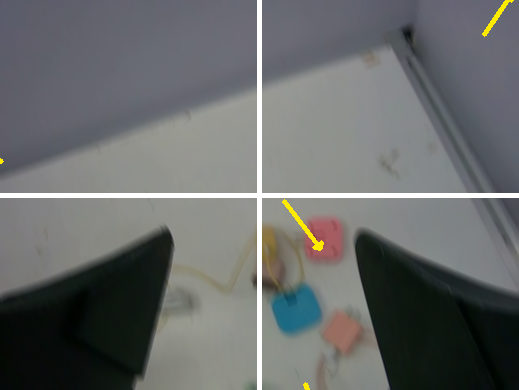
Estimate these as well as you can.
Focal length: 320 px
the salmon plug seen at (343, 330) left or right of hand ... right
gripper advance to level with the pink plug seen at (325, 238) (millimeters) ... 184
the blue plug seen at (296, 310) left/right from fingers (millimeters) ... 45 to the right
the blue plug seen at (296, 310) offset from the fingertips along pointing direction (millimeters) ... 89
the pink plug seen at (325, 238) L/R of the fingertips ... right
